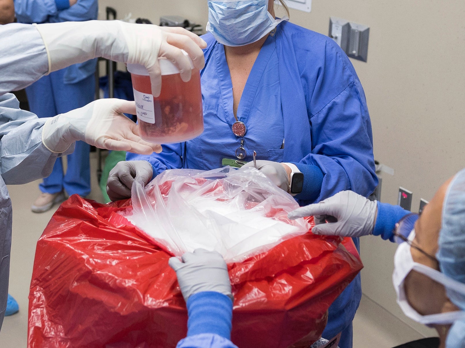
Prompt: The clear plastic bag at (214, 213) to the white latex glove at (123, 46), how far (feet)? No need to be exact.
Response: 1 foot

